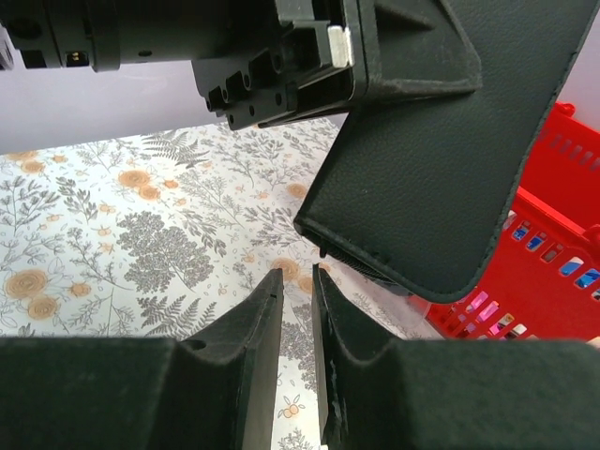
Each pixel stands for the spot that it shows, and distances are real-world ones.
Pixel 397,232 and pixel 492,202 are 4.9cm apart.
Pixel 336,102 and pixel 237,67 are 3.3cm apart.
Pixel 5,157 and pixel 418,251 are 63.9cm apart.
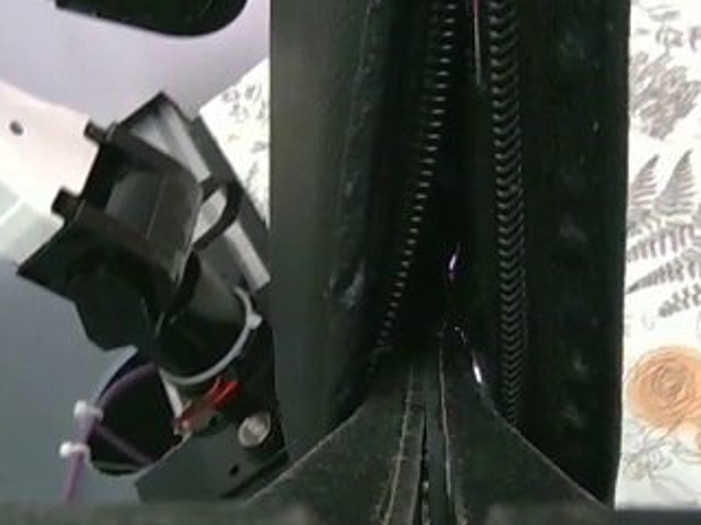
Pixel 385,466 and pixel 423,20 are 4.7cm apart.
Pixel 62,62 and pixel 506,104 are 68.6cm apart.
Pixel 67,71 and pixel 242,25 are 14.8cm apart.
